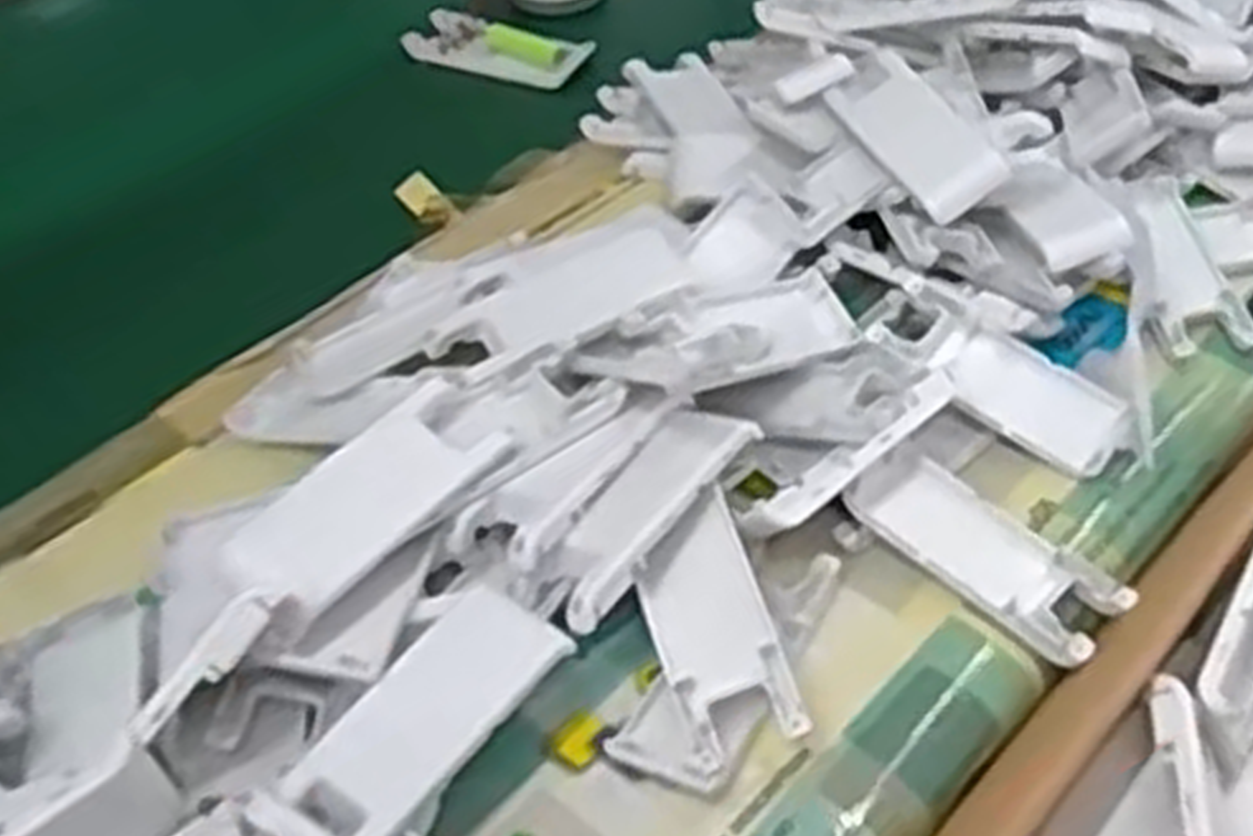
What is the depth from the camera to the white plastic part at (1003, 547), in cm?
54.7
